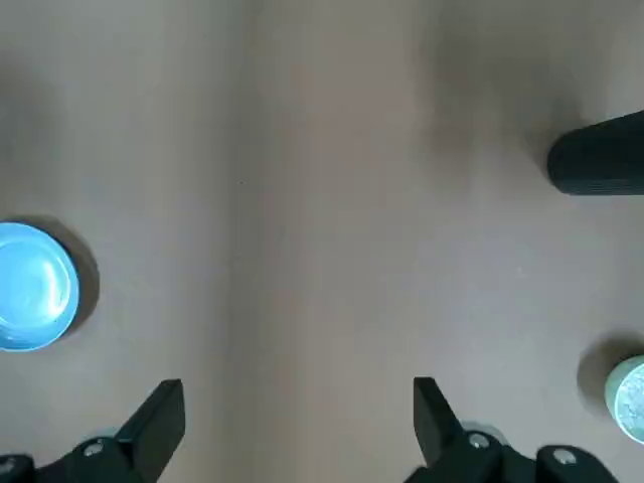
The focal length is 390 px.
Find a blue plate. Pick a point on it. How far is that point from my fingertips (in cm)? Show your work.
Where the fingertips would meet: at (302, 379), depth ~ 15.6 cm
Blue plate: at (38, 277), depth ~ 61.2 cm
Forward = object depth - fingertip depth = 61.2 - 15.6 = 45.6 cm
Right of the fingertips ~ -44.2 cm
Down from the fingertips ~ -0.1 cm
Straight-line distance = sqrt(forward**2 + right**2 + down**2) = sqrt(45.6**2 + (-44.2)**2 + (-0.1)**2) = 63.5 cm
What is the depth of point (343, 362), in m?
0.62
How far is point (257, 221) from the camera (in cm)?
59.9
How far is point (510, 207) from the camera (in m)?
0.59
